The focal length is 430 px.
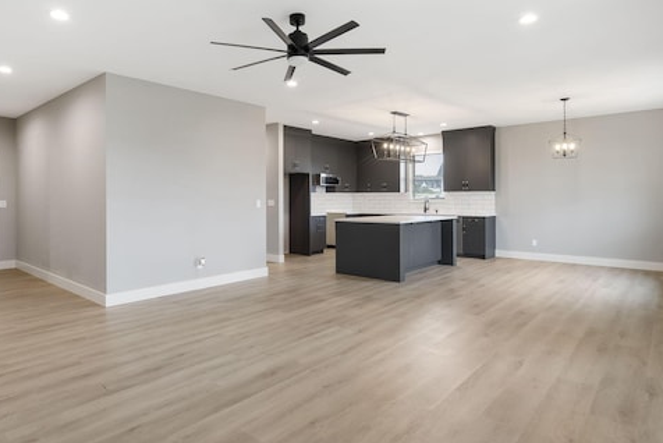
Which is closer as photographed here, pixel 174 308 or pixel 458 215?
pixel 174 308

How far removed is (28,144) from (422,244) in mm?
6843

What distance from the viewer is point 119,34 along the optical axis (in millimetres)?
3652

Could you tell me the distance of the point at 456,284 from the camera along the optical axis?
20.7 ft

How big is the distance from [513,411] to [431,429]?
57 cm

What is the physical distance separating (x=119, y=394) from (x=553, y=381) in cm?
290

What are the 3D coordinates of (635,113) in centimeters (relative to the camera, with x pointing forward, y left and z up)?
(781, -522, 188)

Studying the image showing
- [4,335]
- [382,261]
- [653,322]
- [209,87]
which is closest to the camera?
[4,335]

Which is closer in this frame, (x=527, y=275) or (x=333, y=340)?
(x=333, y=340)

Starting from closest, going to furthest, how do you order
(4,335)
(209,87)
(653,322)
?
(4,335)
(653,322)
(209,87)

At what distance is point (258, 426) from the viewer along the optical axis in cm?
235

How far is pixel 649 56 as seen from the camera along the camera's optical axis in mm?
4763

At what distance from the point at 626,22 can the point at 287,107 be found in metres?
4.54

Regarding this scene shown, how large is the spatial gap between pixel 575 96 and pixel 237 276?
5663mm

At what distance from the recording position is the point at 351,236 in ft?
22.6

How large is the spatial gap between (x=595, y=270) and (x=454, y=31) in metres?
5.62

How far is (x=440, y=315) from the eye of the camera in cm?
468

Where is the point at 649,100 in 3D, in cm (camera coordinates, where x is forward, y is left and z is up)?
(701, -490, 188)

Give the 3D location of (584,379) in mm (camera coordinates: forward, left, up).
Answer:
(3150, -1727, -1085)

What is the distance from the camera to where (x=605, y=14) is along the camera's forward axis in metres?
3.64

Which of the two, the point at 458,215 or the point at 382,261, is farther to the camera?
the point at 458,215

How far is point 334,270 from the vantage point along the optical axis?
23.9 feet

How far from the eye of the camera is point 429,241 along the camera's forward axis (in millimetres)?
7670
